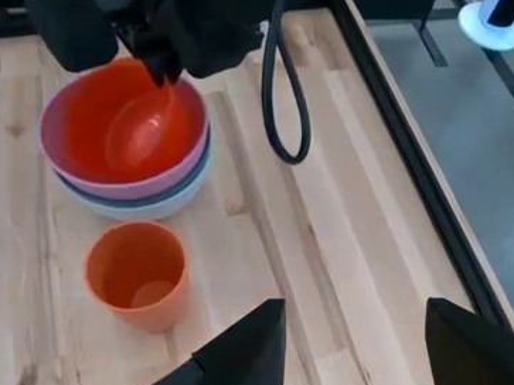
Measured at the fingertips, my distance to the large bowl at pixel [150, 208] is three hundred sixty-three millimetres.
